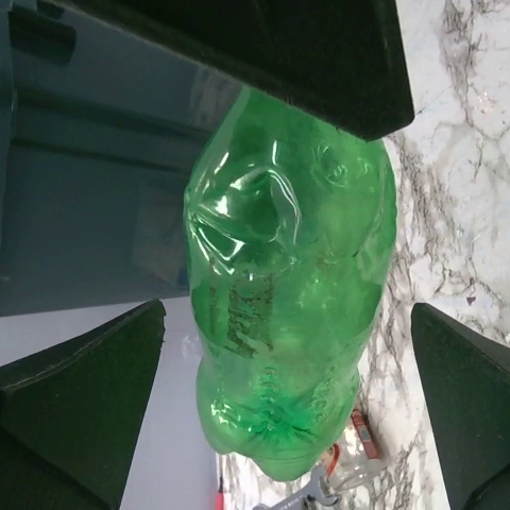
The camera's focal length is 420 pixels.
Operator: If you cut the photo in half but wanted to keep the small crushed bottle seen at (353, 461), which half would you keep, left or right?
A) right B) left
Robot: A
Operator: Scanning the image from right to left, would you reach the small crushed bottle seen at (353, 461) before or after the gripper?
A) before B) after
Robot: A
